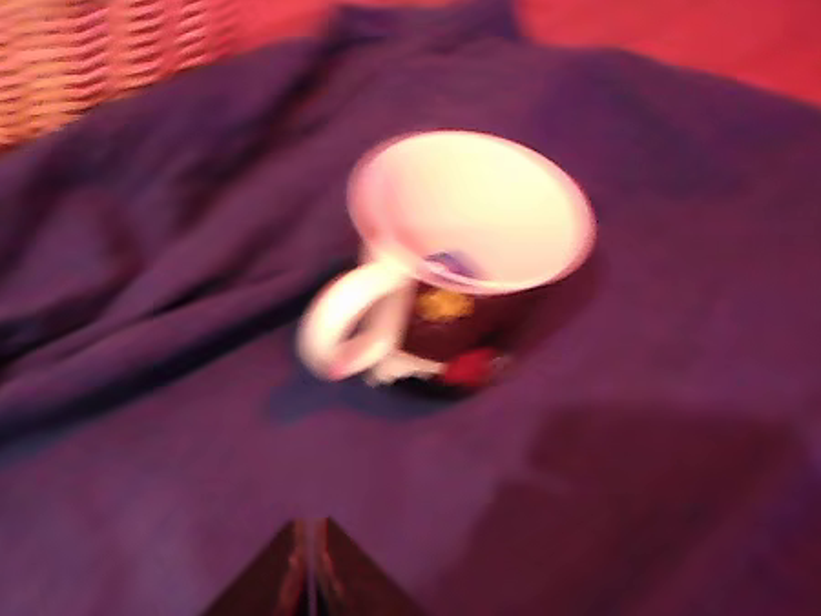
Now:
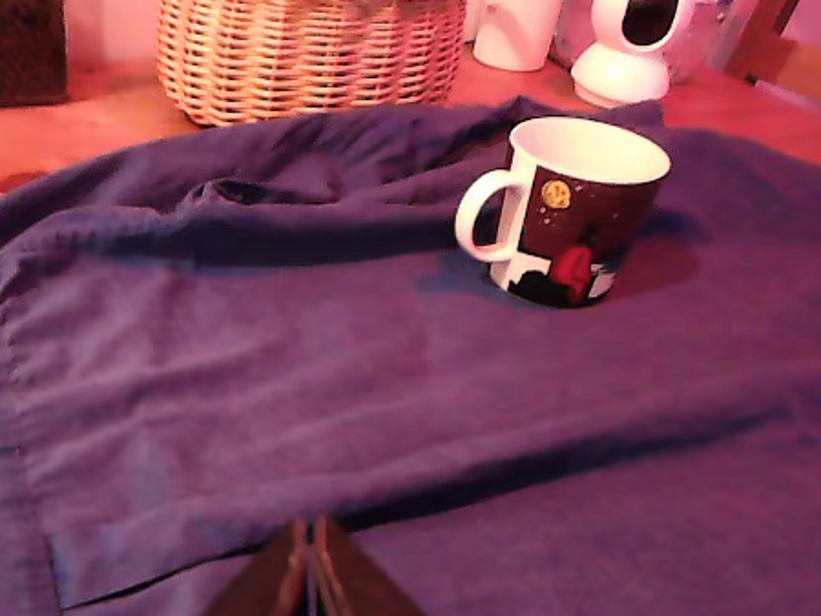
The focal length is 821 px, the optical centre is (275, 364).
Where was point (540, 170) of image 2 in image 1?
[420, 272]
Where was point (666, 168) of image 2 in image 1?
[583, 229]
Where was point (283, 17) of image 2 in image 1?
out of view
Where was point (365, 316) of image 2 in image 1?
[209, 501]
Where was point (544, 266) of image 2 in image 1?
[435, 367]
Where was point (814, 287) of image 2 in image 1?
[733, 279]
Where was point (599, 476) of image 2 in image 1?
out of view
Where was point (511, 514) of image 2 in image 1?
out of view
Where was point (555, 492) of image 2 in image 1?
out of view
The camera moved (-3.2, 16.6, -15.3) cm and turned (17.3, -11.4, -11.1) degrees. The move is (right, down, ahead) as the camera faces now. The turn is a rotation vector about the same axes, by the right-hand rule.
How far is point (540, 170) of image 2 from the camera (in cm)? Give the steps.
Same point in image 1: (420, 272)
Lens distortion: small
Without the rotation = (420, 272) rotated by (-17.3, 11.4, 11.1) degrees = (593, 573)
Parallax in y = 573 - 170 = 403 px
Pixels from centre = 573 - 364 = 209 px
Depth = (focal length * move down - pixels from centre * move ahead) / parallax = (821 * 16.6 - 209 * (-15.3)) / 403 = (13628.6 - (-3197.7)) / 403 = 16826.3 / 403 = 41.8 cm
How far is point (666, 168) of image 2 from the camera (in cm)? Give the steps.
Same point in image 1: (583, 229)
Lens distortion: small
Without the rotation = (583, 229) rotated by (-17.3, 11.4, 11.1) degrees = (789, 564)
Parallax in y = 564 - 168 = 396 px
Pixels from centre = 564 - 364 = 200 px
Depth = (focal length * move down - pixels from centre * move ahead) / parallax = (821 * 16.6 - 200 * (-15.3)) / 396 = (13628.6 - (-3060)) / 396 = 16688.6 / 396 = 42.1 cm
